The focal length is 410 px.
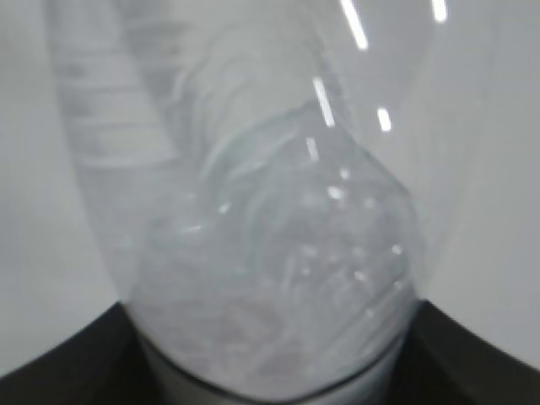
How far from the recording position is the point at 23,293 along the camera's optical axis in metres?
0.25

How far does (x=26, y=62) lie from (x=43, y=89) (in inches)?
0.80

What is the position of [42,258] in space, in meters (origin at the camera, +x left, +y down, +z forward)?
(0.147, 0.046, 0.267)

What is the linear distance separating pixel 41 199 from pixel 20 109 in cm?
6.1

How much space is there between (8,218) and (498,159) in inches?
13.76

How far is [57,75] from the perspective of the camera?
0.978 ft

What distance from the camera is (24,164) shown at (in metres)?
0.27

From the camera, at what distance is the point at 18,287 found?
0.25m

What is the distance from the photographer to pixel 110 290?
1.023 feet

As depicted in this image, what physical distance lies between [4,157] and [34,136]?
2.8 centimetres

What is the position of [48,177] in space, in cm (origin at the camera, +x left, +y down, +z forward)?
(15.2, -0.7, 28.4)

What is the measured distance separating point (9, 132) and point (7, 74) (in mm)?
40

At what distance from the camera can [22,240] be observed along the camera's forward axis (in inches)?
10.12

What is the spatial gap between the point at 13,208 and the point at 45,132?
0.201 ft

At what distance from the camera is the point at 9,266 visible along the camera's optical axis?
24.7 centimetres

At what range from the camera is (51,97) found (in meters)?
0.29

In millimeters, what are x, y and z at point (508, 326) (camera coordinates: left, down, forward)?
(-179, 106, 317)

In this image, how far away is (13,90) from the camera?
27.3 centimetres
